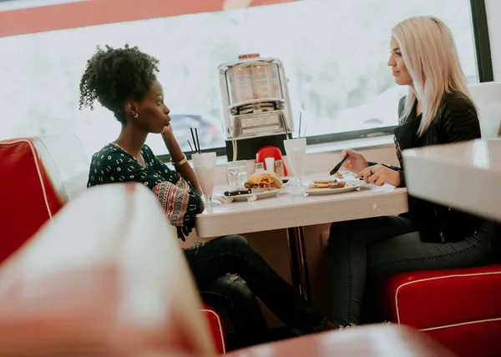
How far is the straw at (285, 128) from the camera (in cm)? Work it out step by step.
Endpoints: (282, 113), (288, 139)
Real size: about 12.3 cm
Size in pixels = sqrt((288 - 282)^2 + (139 - 113)^2) = 27 px
Focal length: about 520 px
Distance = focal length * real size / size in pixels = 520 * 12.3 / 27 = 236.9 cm
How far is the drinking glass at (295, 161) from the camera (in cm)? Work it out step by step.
Endpoints: (294, 138), (299, 185)
Real size: about 17.8 cm
Size in pixels = sqrt((299 - 294)^2 + (185 - 138)^2) = 47 px
Distance = focal length * real size / size in pixels = 520 * 17.8 / 47 = 196.9 cm
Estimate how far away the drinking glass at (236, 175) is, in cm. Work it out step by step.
Endpoints: (236, 160), (236, 190)
Real size: about 10.9 cm
Size in pixels = 190 - 160 = 30 px
Distance = focal length * real size / size in pixels = 520 * 10.9 / 30 = 188.9 cm
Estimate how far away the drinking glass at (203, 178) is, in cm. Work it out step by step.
Endpoints: (206, 152), (206, 205)
Real size: about 18.1 cm
Size in pixels = 205 - 152 = 53 px
Distance = focal length * real size / size in pixels = 520 * 18.1 / 53 = 177.6 cm
